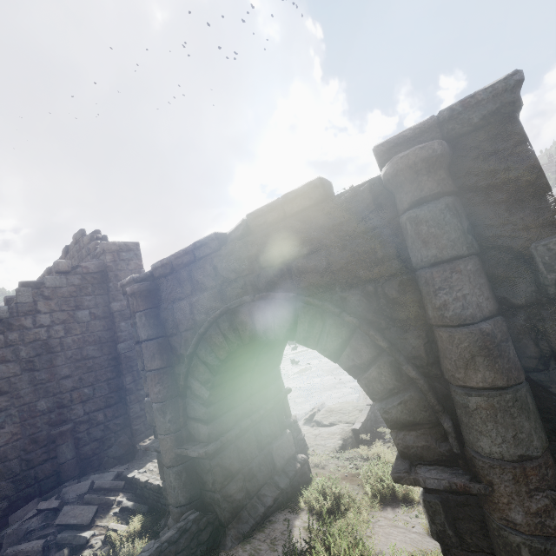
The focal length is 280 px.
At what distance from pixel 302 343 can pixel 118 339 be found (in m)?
8.15

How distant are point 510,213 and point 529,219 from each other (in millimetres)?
158

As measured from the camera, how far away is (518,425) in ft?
8.29

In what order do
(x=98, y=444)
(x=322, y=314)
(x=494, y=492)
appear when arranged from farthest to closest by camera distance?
(x=98, y=444) → (x=322, y=314) → (x=494, y=492)

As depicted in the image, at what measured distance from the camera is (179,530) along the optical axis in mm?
4715

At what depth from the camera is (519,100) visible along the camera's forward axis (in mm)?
2607

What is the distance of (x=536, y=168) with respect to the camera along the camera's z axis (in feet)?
8.46

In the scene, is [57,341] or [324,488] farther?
[57,341]

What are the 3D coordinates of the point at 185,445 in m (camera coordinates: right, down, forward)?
(-1.84, 3.32, 5.52)

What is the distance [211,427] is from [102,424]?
5881 mm

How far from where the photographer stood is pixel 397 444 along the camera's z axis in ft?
11.1

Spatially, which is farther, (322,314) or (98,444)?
(98,444)

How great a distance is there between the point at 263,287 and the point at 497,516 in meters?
3.62

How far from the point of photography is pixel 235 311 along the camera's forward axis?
4.75m

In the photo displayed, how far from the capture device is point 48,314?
28.2ft

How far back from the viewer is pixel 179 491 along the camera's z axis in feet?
17.8

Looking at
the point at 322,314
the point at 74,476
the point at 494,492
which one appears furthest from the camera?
the point at 74,476

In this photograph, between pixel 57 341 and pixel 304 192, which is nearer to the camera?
pixel 304 192

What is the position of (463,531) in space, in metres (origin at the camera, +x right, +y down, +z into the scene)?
(2.05, 2.81, 3.08)

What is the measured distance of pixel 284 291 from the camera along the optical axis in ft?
13.8

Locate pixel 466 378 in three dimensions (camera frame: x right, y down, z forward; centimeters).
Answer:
(185, 98, 272)

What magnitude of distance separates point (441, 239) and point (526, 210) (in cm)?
77

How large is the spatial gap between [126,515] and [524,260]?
30.0ft
